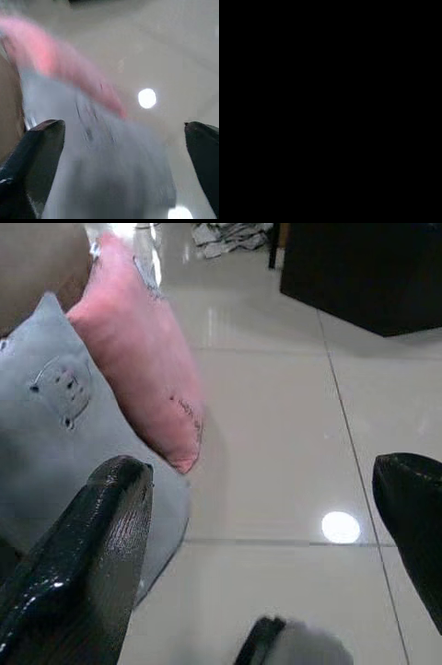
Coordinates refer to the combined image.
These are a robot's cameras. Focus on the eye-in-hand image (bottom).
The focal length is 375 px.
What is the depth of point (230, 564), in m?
0.620
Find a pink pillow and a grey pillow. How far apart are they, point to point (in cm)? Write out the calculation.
Pink pillow: at (139, 352), depth ≈ 53.3 cm
Grey pillow: at (25, 435), depth ≈ 36.5 cm
Difference across the image ≈ 14.0 cm
Depth difference = 53.3 − 36.5 = 16.8 cm
Total distance = √(difference across the image² + depth difference²) = √(14.0² + 16.8²) = 21.9 cm
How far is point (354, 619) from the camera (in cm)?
56.8
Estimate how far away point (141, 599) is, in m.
0.576
